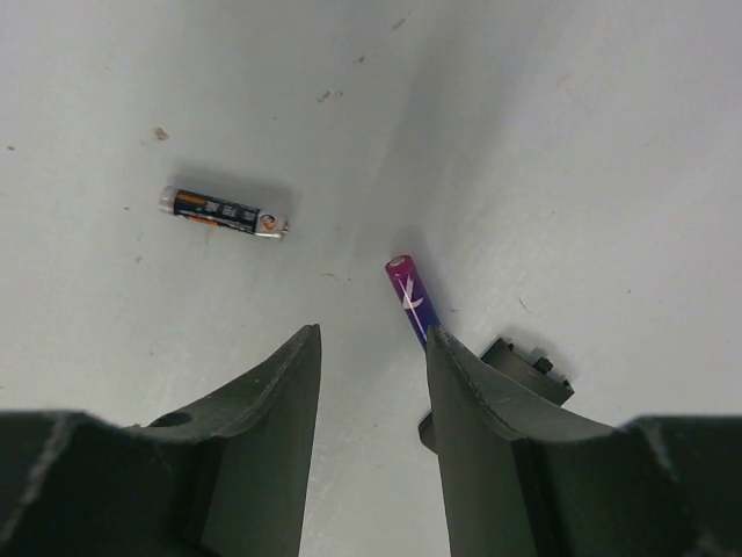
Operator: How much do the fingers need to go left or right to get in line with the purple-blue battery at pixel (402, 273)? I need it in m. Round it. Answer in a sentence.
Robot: The side-to-side move that centers the gripper on the purple-blue battery at pixel (402, 273) is 0.01 meters to the right.
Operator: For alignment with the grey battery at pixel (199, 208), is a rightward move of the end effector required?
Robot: No.
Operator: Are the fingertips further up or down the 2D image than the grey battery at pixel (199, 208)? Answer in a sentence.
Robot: In the 2D image, the fingertips appear further down.
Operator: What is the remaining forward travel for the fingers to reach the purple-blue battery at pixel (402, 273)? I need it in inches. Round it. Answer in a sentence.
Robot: Ignoring sideways offset, the purple-blue battery at pixel (402, 273) is ahead of the fingertips along the gripper's axis by 1 inch.
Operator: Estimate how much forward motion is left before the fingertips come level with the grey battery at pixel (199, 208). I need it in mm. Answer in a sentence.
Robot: Counting only the direction the gripper points, the grey battery at pixel (199, 208) is ahead of the jaw tips by 34 millimeters.
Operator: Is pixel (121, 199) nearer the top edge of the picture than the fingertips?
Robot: Yes.
